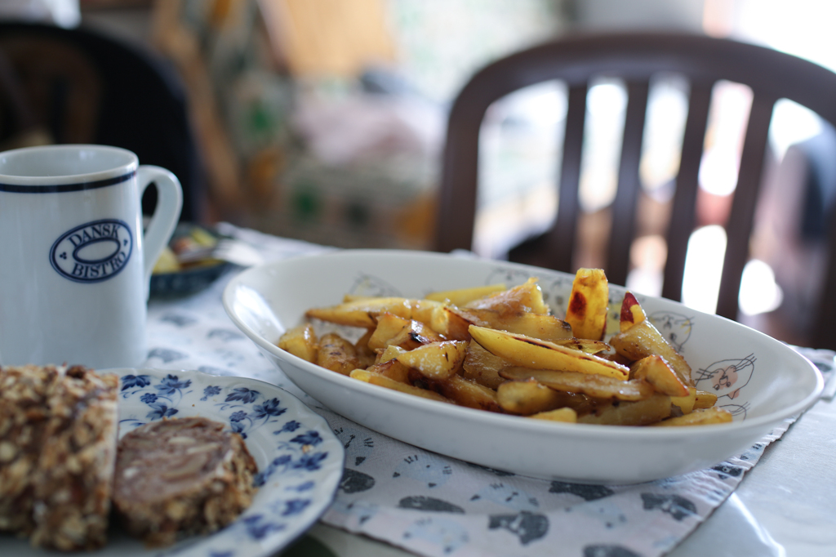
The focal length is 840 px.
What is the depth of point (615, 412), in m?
0.354
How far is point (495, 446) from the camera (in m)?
0.348
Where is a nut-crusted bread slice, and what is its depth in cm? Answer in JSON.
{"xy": [180, 479], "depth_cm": 31.9}
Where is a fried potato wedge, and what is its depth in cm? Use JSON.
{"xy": [544, 354], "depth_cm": 36.1}
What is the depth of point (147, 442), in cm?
34.0
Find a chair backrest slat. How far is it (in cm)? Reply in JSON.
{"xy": [686, 188], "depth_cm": 66.8}
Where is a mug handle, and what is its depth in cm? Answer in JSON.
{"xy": [160, 215], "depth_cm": 46.7}
